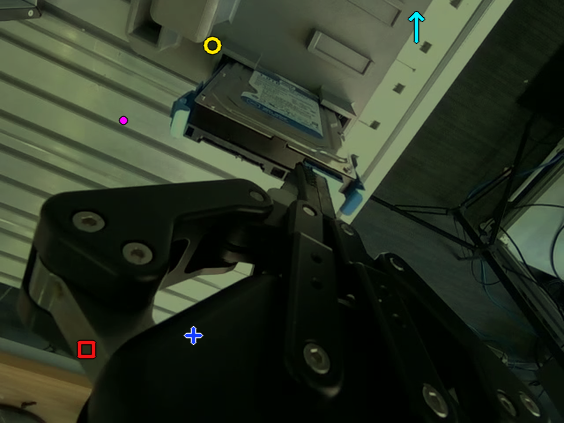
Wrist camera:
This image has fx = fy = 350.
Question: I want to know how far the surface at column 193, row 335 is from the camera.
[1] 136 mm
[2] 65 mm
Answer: 2

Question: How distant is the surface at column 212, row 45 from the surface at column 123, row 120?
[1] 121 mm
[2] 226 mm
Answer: 1

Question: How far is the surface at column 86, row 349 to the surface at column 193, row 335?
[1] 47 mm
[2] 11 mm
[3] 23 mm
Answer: 3

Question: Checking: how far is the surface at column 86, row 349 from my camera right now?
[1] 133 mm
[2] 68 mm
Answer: 2

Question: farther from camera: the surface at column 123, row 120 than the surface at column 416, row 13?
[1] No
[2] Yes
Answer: 2

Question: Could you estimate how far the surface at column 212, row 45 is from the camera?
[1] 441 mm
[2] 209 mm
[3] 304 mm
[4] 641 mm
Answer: 3

